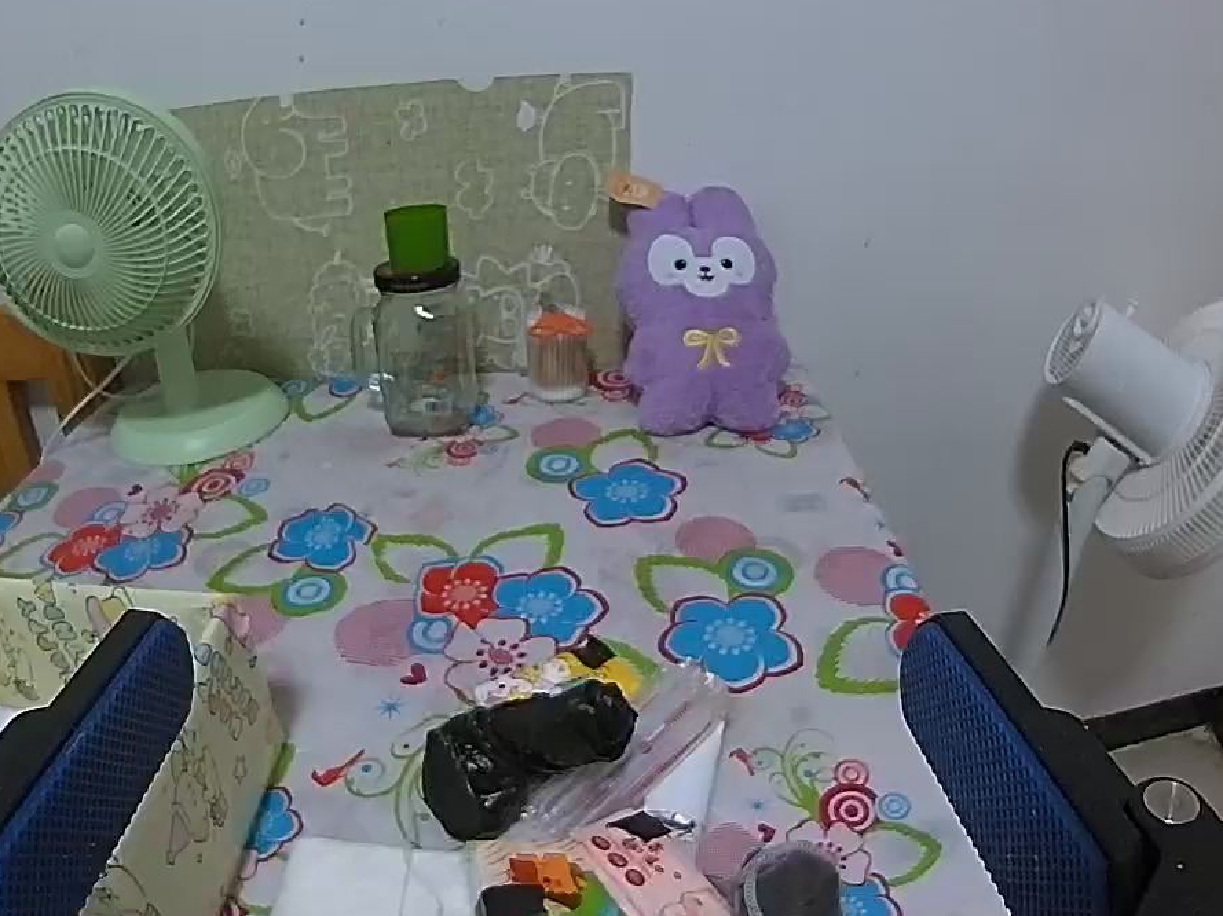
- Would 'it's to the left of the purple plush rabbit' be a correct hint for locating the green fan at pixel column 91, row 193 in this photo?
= yes
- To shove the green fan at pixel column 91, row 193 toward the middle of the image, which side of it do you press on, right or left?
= left
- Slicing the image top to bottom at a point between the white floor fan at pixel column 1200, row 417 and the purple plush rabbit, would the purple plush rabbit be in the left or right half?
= left
